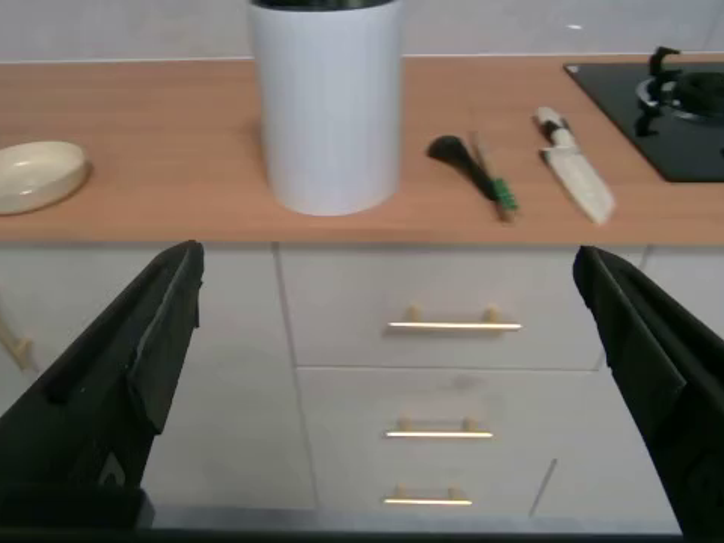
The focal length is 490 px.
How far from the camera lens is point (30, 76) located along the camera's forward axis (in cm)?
89.0

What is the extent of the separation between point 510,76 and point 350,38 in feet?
1.72

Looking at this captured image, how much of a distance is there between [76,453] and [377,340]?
555 mm

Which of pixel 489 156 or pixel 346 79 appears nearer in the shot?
pixel 346 79

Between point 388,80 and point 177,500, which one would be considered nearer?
point 388,80

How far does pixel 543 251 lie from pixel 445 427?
13.72 inches

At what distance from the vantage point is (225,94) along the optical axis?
2.619 ft

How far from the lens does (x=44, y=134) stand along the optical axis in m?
0.68

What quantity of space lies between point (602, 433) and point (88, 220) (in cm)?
74.8

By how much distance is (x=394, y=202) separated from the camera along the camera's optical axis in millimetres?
530

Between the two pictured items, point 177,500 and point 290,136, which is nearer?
point 290,136

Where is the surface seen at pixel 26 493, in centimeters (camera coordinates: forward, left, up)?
(6.6, 4.5, -3.0)

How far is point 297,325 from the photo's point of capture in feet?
2.00

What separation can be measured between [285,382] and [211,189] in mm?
289

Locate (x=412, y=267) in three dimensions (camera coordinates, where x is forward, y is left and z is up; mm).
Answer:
(545, -55, 4)

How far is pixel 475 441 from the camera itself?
30.40 inches

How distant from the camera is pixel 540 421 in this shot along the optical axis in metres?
0.74

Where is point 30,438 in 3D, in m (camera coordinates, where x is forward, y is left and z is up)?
(0.075, 0.051, -0.026)

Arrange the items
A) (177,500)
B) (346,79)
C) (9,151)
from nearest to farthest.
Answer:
(346,79), (9,151), (177,500)

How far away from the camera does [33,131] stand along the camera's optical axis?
687mm

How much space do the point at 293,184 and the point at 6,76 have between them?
75.5cm

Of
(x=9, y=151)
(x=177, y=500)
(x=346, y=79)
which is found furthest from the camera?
(x=177, y=500)

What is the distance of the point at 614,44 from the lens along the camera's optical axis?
0.92 meters
